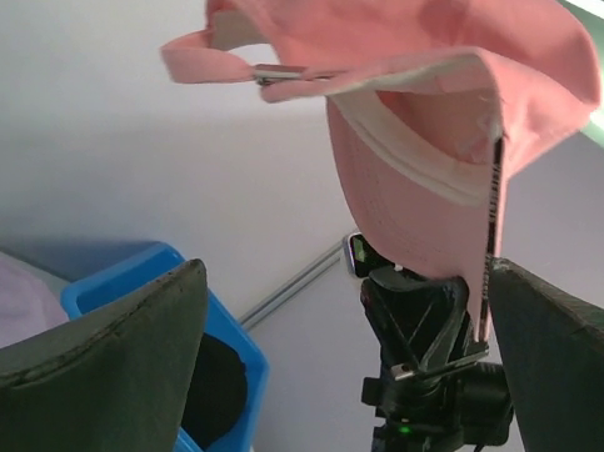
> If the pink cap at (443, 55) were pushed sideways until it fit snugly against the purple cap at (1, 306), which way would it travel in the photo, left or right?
left
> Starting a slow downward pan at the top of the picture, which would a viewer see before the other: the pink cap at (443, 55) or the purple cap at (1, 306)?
the pink cap
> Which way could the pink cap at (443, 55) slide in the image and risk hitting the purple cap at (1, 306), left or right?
left
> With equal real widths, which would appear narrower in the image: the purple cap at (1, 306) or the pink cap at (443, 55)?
the purple cap
